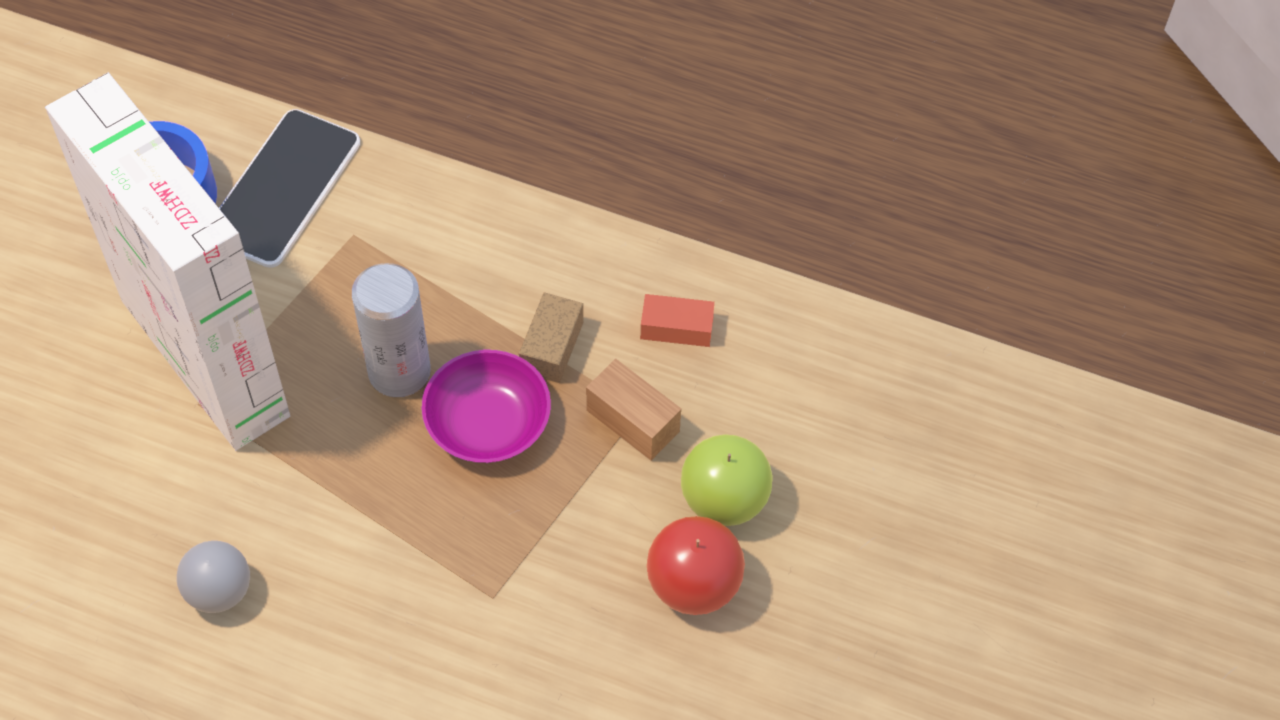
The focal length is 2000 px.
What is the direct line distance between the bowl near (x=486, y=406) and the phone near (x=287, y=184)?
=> 1.0 ft.
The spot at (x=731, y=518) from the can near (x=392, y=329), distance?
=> 1.0 ft.
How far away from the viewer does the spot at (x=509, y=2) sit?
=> 9.1 ft.
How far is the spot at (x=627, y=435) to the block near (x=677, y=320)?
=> 0.4 ft.
